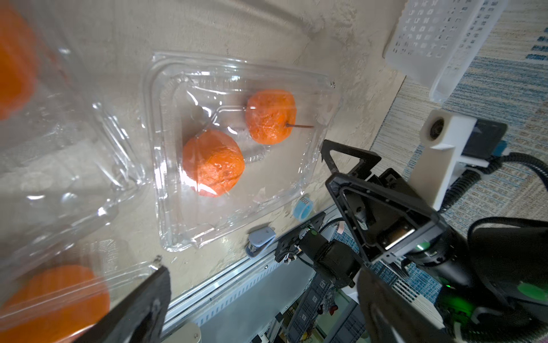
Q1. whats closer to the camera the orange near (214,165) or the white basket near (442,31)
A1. The orange

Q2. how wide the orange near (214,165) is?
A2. 4.9 cm

